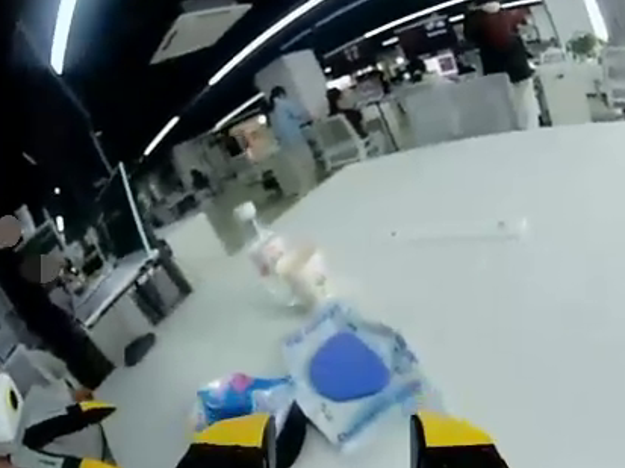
Say the depth of pixel (575, 173). Report lengths in millimeters.
=> 451
Say the depth of pixel (215, 164). Report lengths in millimeters.
=> 5288
Say the depth of pixel (297, 291). Report lengths in millimeters.
=> 456
Say the depth of pixel (491, 462). Report lengths in millimeters.
=> 59
Say the depth of pixel (418, 134). Report lengths in millimeters.
=> 1229
Say the depth of pixel (286, 429). Report lengths in millimeters.
=> 273
How far from the camera would you say pixel (578, 103) is (millimeters)?
=> 1985
What's the spatial distance between pixel (297, 291) and pixel (491, 462) (millimeters)?
=> 403
